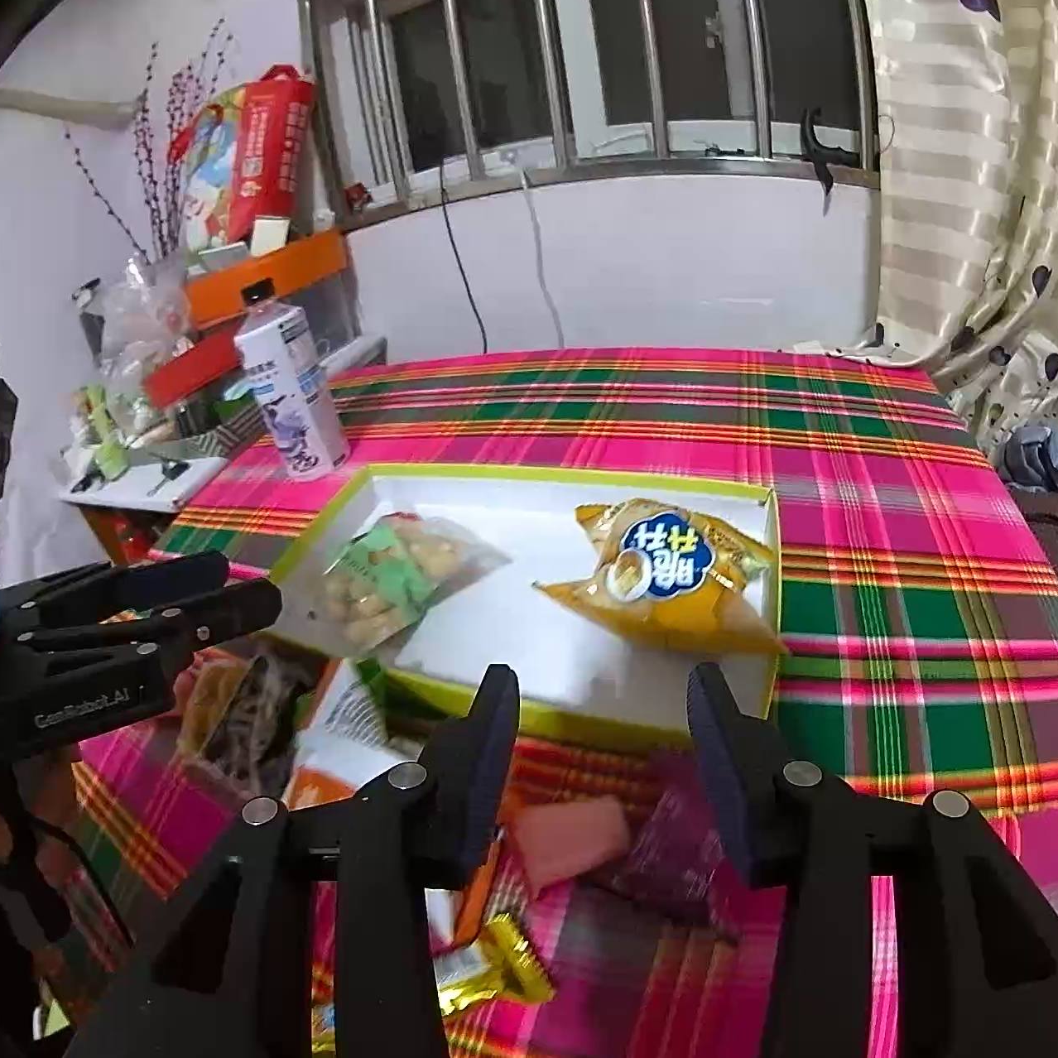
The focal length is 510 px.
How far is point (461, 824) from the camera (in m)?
0.069
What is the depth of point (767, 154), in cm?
51.2
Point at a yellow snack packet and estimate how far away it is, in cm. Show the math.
Pixel: (671, 574)
Edge pixels: (653, 644), (687, 510)
Size in the image = √((687 - 653)² + (644 - 510)²) = 138 px
Actual size ≈ 5.7 cm
Depth = focal length × actual size / size in the image = 510 × 5.7 / 138 = 21.1 cm
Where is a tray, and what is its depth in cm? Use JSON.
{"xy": [598, 690], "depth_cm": 22.6}
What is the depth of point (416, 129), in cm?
59.2
